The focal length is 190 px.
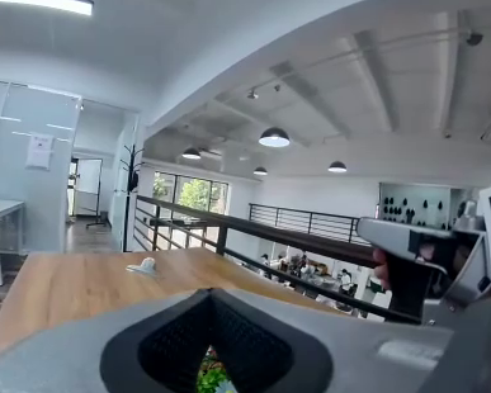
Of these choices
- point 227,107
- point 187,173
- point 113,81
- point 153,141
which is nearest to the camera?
point 113,81

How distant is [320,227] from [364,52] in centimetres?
544.0

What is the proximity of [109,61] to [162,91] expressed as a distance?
1.04 metres

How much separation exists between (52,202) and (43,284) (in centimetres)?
253.5

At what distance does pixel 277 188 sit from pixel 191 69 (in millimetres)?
6304

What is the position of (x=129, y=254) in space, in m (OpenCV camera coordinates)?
(-0.613, 0.315, 0.883)

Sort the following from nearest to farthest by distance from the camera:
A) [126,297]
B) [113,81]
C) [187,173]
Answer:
[126,297] → [113,81] → [187,173]

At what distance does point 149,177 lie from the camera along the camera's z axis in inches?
227.30

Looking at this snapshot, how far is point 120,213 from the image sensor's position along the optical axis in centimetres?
313.7

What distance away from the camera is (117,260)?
2.542 ft

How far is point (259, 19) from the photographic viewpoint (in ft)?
4.04

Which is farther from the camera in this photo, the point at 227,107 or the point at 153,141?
the point at 153,141

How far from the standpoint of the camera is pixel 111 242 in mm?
3268

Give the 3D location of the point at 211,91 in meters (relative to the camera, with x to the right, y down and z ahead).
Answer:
(-0.317, -1.053, 1.763)

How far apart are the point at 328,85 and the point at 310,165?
3.45 meters

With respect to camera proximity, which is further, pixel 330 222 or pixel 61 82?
pixel 330 222

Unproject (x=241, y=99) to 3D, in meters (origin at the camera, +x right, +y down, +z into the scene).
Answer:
(-0.042, -2.339, 4.365)

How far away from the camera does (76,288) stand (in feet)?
1.53

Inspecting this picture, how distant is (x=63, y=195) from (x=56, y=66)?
2000 mm

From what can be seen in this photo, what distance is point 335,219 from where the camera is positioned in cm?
646.2

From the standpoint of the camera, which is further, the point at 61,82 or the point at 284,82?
the point at 284,82

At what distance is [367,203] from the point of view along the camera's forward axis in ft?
19.19

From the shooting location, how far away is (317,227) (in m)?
6.81
